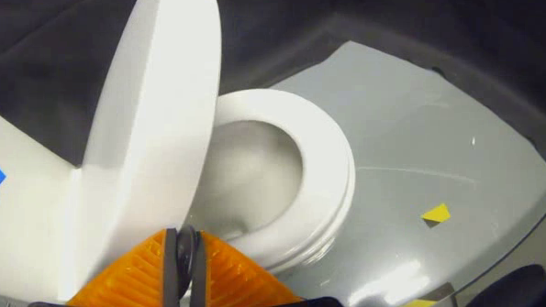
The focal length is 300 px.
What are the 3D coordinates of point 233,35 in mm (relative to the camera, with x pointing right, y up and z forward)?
(-105, 407, 838)

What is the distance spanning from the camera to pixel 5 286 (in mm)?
232

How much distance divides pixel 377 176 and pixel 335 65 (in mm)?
420

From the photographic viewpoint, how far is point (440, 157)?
658 mm

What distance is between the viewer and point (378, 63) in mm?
839

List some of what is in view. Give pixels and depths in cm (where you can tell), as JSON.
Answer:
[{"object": "glossy white plastic toilet lid", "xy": [159, 126], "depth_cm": 12.7}, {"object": "open seat ring", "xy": [322, 171]}]

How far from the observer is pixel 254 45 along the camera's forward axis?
35.73 inches

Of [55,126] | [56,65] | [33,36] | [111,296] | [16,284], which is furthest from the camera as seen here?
[55,126]

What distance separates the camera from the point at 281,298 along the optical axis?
0.093 meters

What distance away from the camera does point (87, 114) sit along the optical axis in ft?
2.634

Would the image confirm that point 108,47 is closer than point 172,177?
No

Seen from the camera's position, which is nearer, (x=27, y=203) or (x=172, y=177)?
(x=172, y=177)

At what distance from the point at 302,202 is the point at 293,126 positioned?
114mm

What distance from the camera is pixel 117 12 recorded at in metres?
0.601

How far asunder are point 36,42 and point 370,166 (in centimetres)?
90.5

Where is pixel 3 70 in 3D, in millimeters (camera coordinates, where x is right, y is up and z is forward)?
(-712, 240, 536)

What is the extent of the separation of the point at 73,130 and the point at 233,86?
568 mm

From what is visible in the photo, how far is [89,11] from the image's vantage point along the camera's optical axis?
55.8 cm
